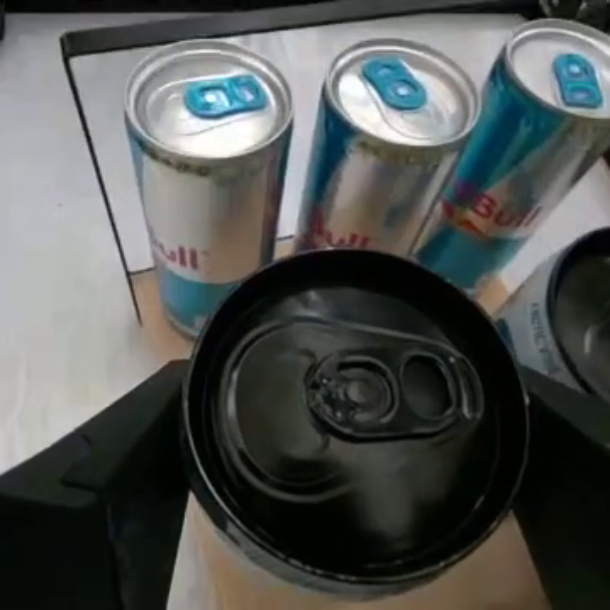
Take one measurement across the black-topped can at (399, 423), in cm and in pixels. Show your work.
True span ≈ 5.5 cm
Endpoints: (183, 423), (526, 423)
Apparent span = 526 - 183 = 343 px
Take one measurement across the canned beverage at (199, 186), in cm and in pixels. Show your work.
True span ≈ 4.9 cm
Endpoints: (140, 198), (283, 170)
Apparent span = √((283 - 140)² + (198 - 170)²) = 146 px
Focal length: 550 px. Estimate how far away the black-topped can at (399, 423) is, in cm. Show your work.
Depth = focal length · true span / apparent span = 550 · 5.5 / 343 = 8.8 cm
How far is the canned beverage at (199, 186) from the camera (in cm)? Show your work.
Depth = focal length · true span / apparent span = 550 · 4.9 / 146 = 18.5 cm
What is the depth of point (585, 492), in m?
0.08
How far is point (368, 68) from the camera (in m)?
0.18
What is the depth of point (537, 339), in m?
0.12
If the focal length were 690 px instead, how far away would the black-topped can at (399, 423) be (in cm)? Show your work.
Depth = focal length · true span / apparent span = 690 · 5.5 / 343 = 11.1 cm
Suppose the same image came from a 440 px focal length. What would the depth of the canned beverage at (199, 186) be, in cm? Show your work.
Depth = focal length · true span / apparent span = 440 · 4.9 / 146 = 14.8 cm
